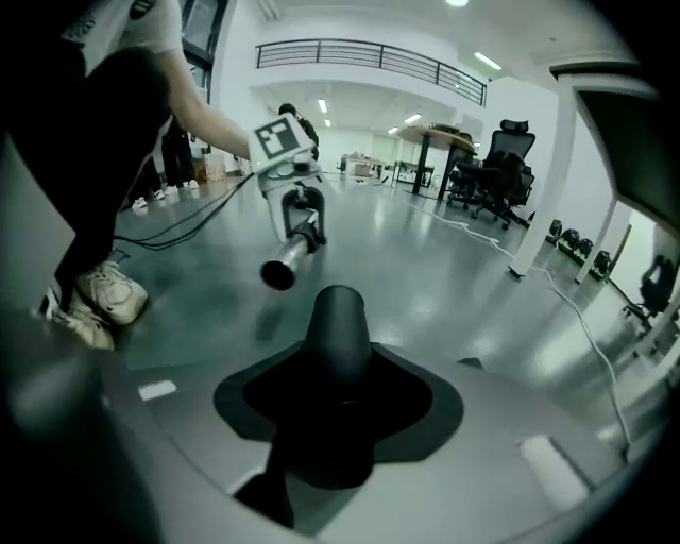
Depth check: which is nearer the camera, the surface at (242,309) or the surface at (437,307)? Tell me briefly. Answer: Should be the surface at (242,309).
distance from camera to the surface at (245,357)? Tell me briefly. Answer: Around 16.3cm.
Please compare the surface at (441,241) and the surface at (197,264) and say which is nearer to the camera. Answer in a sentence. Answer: I'd say the surface at (197,264).
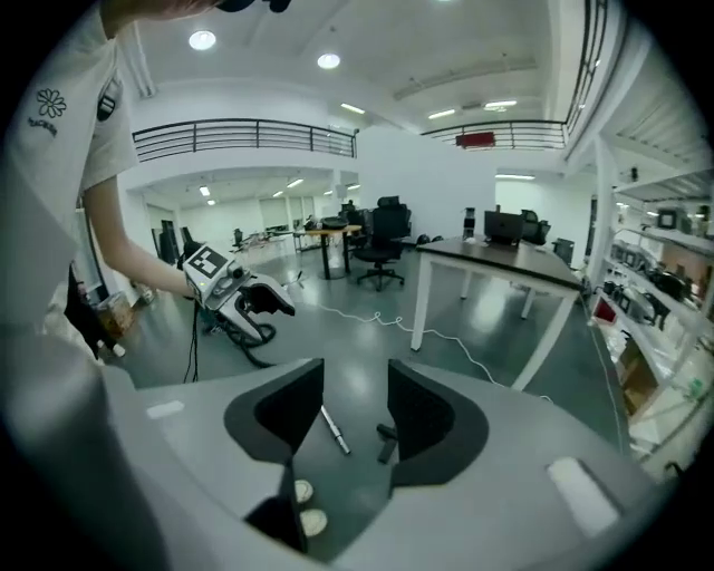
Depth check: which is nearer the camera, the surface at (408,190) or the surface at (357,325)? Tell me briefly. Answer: Should be the surface at (357,325).
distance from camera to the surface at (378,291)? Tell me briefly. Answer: Around 197.6cm.
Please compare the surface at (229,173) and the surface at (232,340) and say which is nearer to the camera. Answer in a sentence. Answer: I'd say the surface at (232,340).
